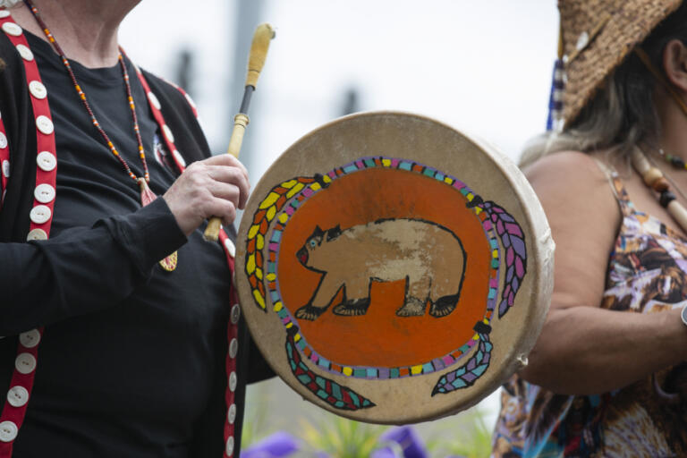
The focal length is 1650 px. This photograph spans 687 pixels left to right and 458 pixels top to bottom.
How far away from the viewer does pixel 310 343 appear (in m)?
2.95

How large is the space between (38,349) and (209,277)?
0.57m

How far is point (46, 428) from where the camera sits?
8.29 ft

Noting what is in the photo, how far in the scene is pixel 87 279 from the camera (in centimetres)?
245

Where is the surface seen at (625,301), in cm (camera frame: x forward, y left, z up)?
(357, -61, -16)

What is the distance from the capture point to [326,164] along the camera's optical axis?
9.75 feet

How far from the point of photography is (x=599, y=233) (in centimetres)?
369

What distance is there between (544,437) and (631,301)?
0.43 metres

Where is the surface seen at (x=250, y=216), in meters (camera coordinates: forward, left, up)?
(3.00, 0.17, 0.02)

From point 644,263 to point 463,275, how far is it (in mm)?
911

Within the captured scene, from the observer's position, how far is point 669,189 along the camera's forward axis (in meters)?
3.93

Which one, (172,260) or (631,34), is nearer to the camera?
(172,260)

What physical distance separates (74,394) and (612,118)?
2016mm

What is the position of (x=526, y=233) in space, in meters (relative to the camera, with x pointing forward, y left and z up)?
(2.68, -0.30, -0.01)

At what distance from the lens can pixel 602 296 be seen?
3.63 meters

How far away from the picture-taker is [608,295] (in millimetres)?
3629

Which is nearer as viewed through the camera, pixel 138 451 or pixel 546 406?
pixel 138 451

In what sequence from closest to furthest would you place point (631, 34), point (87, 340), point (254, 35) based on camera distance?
point (87, 340), point (254, 35), point (631, 34)

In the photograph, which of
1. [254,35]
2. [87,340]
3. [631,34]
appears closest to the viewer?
[87,340]

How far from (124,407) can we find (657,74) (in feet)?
6.72

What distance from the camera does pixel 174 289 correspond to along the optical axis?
2.85 meters

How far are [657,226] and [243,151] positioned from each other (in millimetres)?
10839
